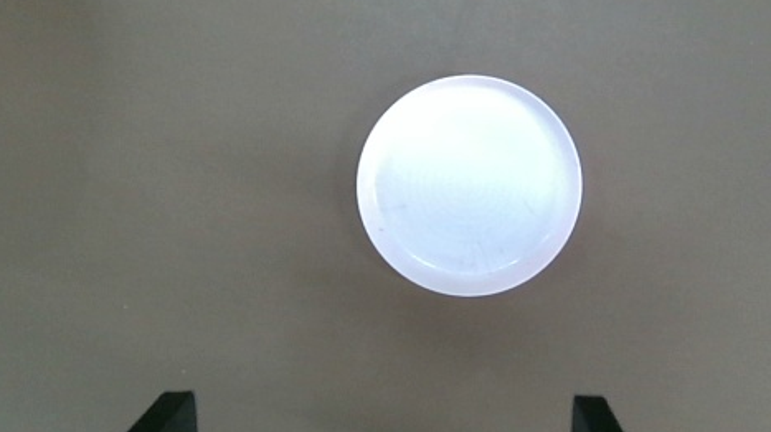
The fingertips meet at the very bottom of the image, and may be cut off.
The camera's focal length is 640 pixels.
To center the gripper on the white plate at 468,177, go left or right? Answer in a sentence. Horizontally, the white plate at 468,177 is offset from the gripper to the right.
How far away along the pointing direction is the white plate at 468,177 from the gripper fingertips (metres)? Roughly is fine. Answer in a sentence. The forward distance from the fingertips along the tool axis to the white plate at 468,177 is 0.38 m.
